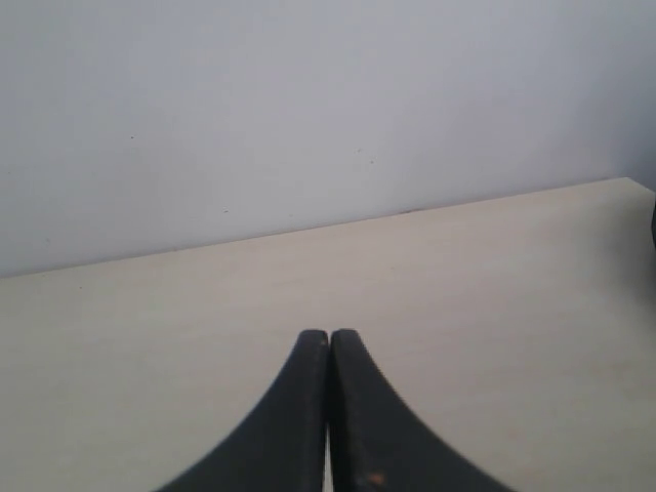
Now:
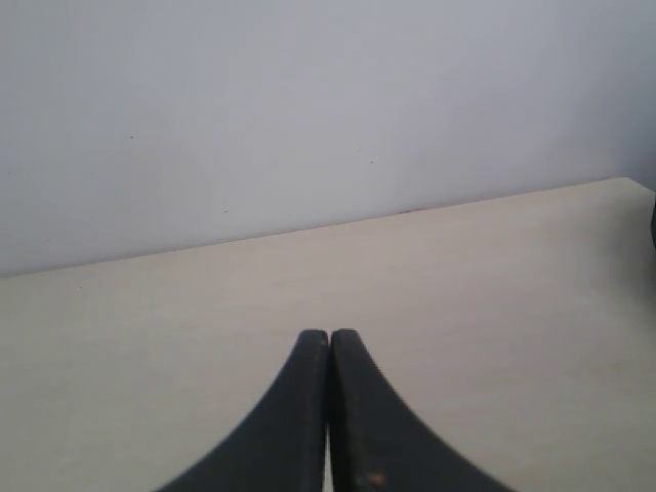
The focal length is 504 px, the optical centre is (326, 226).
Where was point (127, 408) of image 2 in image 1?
[126, 408]
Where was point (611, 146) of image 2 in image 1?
[611, 146]
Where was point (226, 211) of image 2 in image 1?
[225, 211]
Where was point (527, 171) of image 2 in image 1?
[527, 171]
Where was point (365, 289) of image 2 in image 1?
[365, 289]
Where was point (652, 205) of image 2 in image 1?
[652, 205]
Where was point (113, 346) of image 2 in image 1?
[112, 347]
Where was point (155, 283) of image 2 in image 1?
[155, 283]
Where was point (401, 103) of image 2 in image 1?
[401, 103]
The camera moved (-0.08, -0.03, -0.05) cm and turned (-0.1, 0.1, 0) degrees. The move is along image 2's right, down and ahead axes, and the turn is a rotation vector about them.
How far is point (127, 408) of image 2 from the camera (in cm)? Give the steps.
Match in image 1: (126, 408)
Lens distortion: small
Corrected for the turn = (126, 408) rotated by (0.1, -0.1, 0) degrees = (125, 407)
Parallax in x = 125 - 127 = -2 px, too small to triangulate
Depth by eye ≈ 44.3 cm
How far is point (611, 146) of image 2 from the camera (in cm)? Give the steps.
Match in image 1: (611, 146)
Lens distortion: small
Corrected for the turn = (611, 146) rotated by (0.1, -0.1, 0) degrees = (610, 145)
Parallax in x = 610 - 611 = -1 px, too small to triangulate
Depth by eye ≈ 72.6 cm
